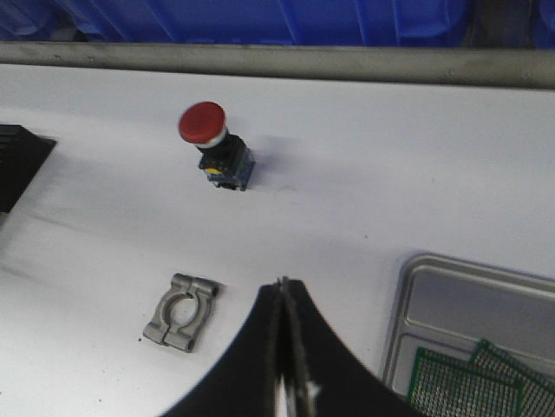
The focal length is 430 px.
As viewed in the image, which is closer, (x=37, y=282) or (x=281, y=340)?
(x=281, y=340)

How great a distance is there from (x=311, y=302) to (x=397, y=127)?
0.299 metres

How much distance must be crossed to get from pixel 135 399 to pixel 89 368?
0.049 meters

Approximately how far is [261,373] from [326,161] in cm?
30.9

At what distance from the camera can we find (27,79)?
558mm

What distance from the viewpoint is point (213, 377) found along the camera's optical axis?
7.2 cm

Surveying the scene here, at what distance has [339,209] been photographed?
1.129 feet

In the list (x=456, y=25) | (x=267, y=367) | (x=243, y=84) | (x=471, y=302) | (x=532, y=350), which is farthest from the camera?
(x=243, y=84)

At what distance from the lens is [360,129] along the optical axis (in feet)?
1.242

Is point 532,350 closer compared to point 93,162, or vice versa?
point 532,350

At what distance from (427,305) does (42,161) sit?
0.415m

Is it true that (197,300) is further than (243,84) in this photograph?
No

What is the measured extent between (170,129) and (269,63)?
4.76 inches

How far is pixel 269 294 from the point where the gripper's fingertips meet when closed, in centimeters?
1.7

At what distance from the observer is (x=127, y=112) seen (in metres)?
0.474

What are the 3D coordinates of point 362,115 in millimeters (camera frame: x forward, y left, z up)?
(386, -79, 74)

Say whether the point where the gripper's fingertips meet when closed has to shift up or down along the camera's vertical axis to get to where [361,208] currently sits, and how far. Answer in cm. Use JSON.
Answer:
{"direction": "up", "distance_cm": 2.4}

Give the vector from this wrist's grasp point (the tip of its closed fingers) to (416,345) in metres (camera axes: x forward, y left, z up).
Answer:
(0.161, -0.088, -0.062)

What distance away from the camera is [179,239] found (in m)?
0.370

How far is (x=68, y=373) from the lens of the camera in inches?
13.05

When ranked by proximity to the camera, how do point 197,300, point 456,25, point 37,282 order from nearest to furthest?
point 197,300 → point 456,25 → point 37,282

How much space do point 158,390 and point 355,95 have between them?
296mm

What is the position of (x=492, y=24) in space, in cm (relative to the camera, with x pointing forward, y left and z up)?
(34.5, -17.4, 13.9)

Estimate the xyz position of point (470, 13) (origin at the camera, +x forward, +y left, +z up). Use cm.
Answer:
(34.8, -15.8, 14.9)

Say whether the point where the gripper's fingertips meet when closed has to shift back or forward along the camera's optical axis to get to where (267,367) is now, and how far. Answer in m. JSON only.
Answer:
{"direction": "back", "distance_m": 0.042}

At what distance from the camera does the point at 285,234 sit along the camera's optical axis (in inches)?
13.62

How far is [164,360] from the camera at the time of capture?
317 mm
